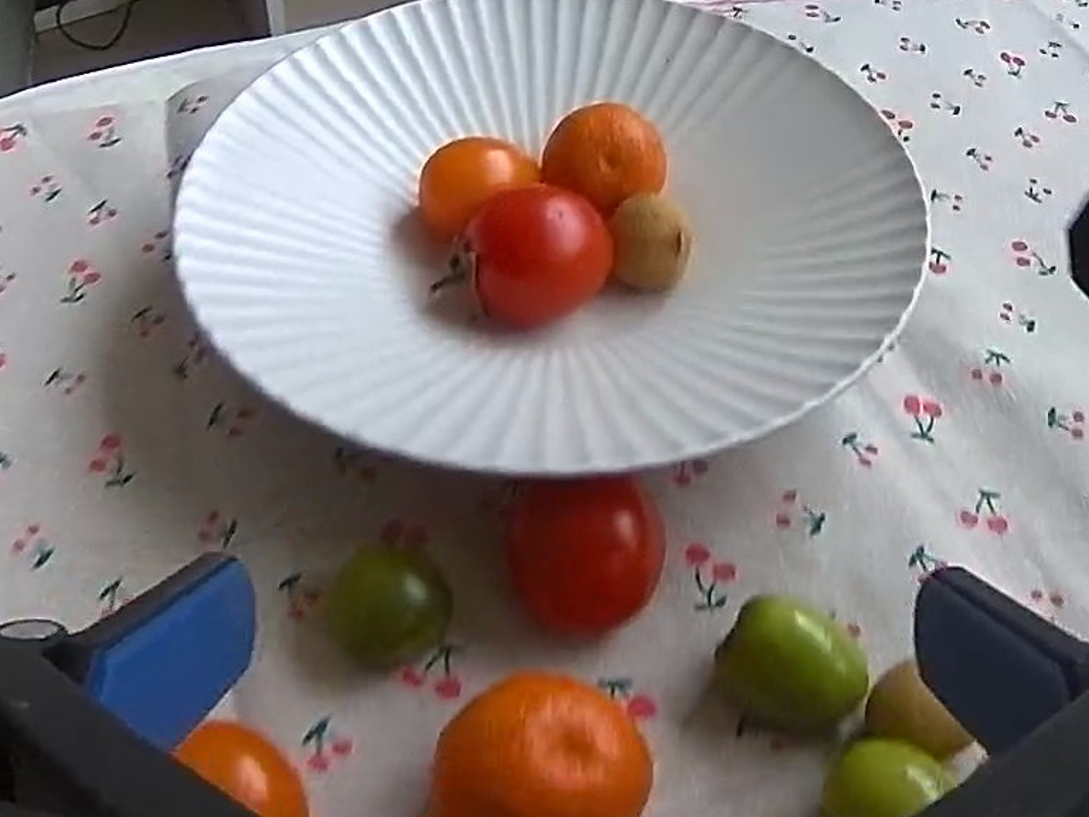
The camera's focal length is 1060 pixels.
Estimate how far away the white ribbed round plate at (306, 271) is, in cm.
28.7
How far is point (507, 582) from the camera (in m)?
0.25
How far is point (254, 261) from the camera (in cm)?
27.3
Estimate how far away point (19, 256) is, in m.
0.32
